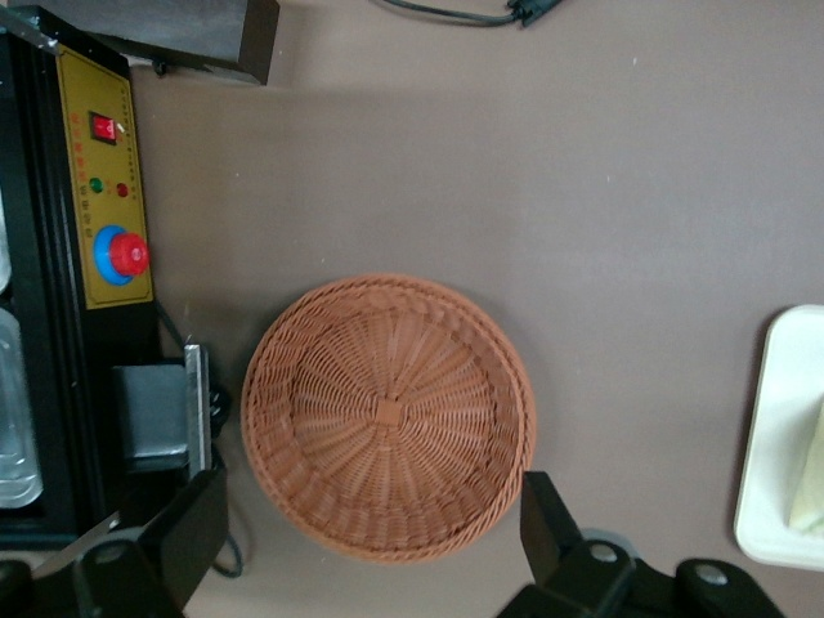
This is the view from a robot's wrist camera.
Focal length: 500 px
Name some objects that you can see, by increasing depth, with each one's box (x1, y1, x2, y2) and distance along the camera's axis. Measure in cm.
- black machine with yellow panel: [0, 8, 161, 548]; 43.3 cm
- clear plastic container: [0, 187, 12, 294]; 43.9 cm
- clear plastic container: [0, 309, 42, 509]; 47.3 cm
- white tray: [735, 305, 824, 570]; 49.4 cm
- brown wicker basket: [242, 274, 536, 563]; 52.6 cm

